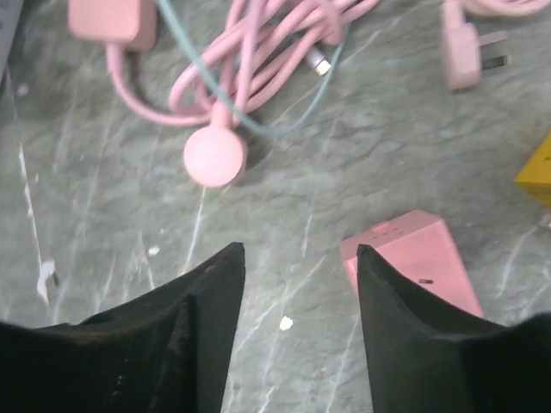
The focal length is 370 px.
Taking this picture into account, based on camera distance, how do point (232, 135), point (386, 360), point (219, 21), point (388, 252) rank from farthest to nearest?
point (219, 21), point (232, 135), point (388, 252), point (386, 360)

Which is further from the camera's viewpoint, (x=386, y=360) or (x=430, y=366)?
(x=386, y=360)

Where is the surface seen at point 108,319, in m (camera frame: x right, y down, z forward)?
(-0.033, 0.023, 0.078)

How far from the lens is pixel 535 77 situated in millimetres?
229

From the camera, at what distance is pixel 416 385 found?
0.198ft

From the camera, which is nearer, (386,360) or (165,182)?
(386,360)

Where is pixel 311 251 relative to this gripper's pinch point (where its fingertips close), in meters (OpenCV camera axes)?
(0.015, 0.013, 0.110)

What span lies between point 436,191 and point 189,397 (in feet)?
0.69

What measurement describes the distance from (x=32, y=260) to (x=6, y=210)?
0.04m

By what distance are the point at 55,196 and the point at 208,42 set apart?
0.502ft

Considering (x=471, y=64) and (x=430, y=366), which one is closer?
(x=430, y=366)

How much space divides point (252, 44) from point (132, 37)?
8.4 centimetres

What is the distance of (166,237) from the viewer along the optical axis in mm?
272

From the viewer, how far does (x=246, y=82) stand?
212mm

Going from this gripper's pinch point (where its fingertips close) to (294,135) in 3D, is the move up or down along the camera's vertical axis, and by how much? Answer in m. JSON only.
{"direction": "up", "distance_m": 0.066}

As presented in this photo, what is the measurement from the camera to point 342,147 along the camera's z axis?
0.820ft

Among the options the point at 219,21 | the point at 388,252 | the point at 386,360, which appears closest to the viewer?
the point at 386,360

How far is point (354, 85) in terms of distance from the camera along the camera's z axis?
0.24 metres

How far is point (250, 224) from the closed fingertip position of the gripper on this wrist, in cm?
11.7

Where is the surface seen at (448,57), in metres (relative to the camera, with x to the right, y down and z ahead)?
(0.105, -0.091, 0.215)

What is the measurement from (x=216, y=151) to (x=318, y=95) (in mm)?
79

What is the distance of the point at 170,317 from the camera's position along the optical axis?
7.9cm

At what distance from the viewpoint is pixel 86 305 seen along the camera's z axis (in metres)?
0.28

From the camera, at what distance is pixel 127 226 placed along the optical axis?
27.5cm

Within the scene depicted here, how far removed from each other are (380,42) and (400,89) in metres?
0.03

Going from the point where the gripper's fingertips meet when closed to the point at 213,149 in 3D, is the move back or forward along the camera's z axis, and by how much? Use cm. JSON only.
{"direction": "forward", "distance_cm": 7.6}

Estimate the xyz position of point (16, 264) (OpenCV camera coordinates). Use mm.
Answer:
(-186, 42, 288)
